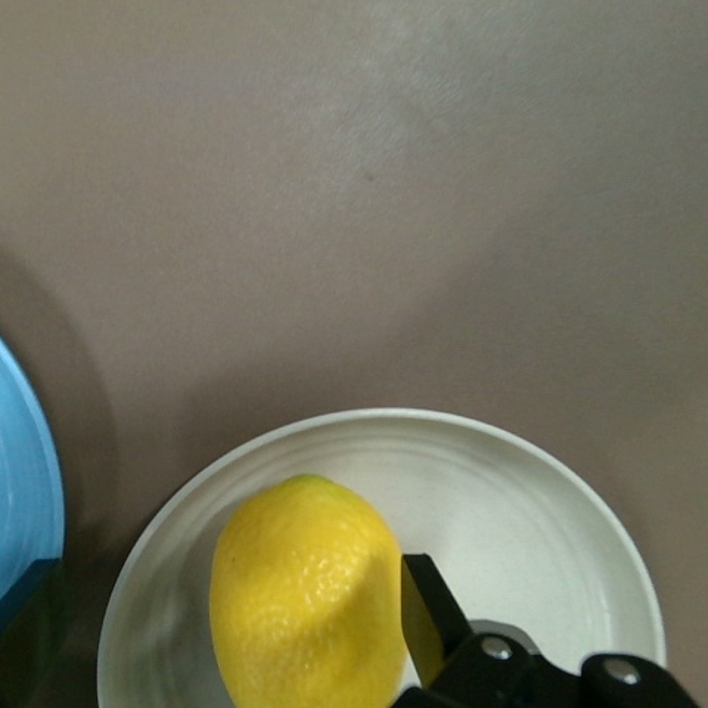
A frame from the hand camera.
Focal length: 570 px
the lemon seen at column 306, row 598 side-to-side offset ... 0.020 meters to the right
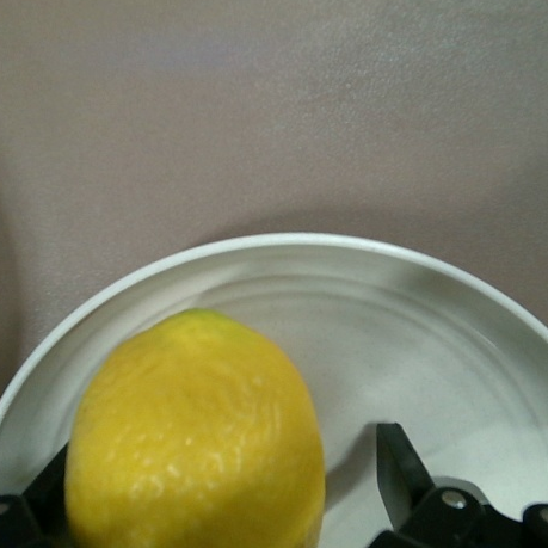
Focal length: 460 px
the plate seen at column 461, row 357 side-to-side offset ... 0.065 meters to the right
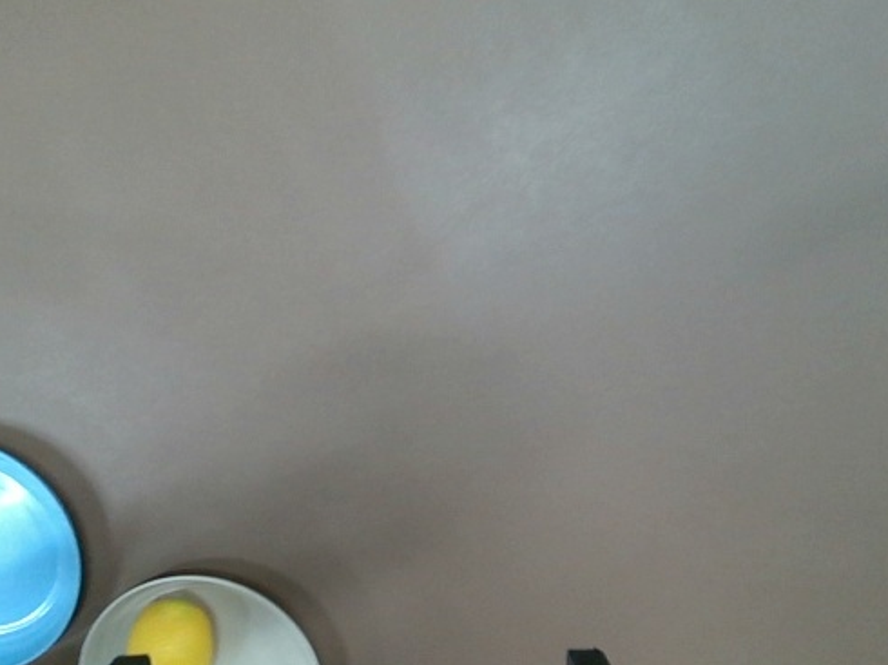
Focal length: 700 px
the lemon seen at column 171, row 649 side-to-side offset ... 0.159 meters to the left
